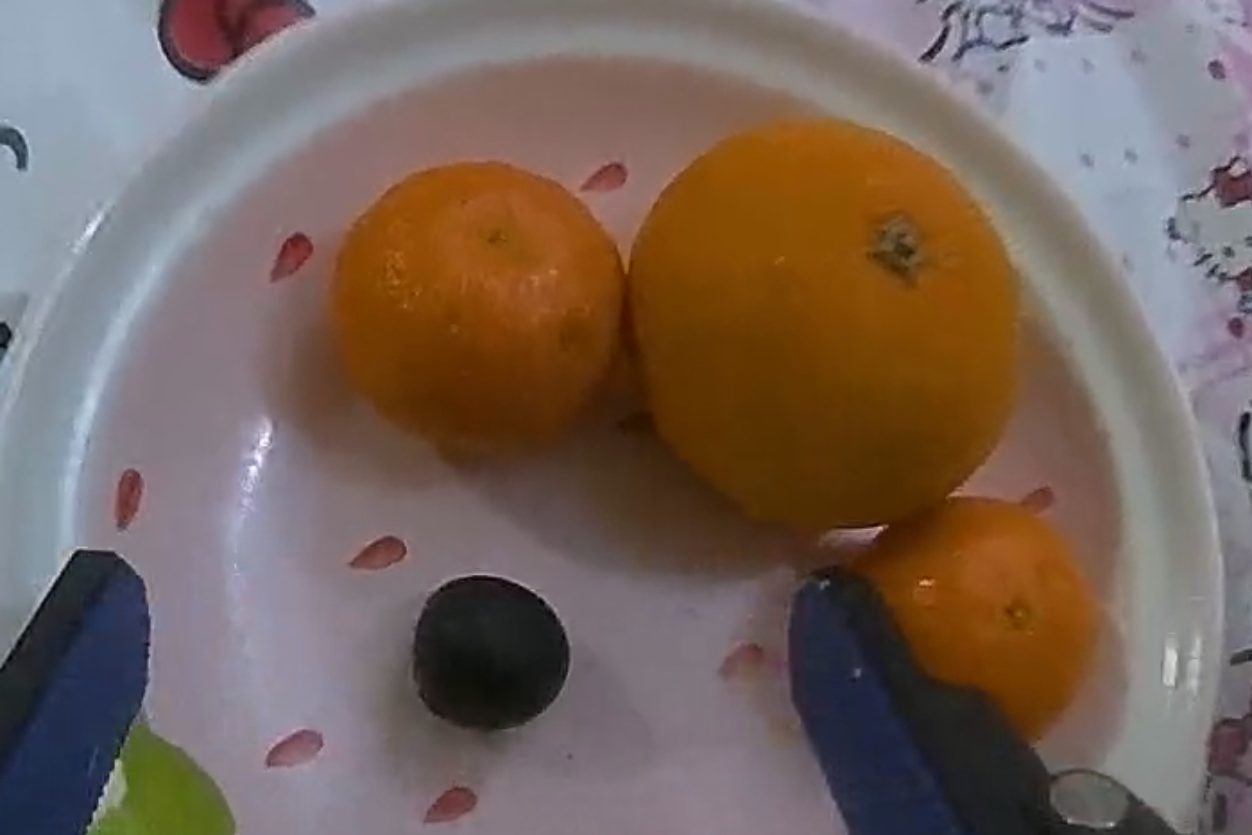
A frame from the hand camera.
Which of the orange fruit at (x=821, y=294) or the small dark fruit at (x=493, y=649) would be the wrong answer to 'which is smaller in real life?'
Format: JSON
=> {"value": "the orange fruit"}
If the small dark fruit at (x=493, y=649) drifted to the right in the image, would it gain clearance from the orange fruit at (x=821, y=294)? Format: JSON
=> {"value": "no"}
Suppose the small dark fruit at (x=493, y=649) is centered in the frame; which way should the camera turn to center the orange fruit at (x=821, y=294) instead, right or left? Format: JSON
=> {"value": "right"}
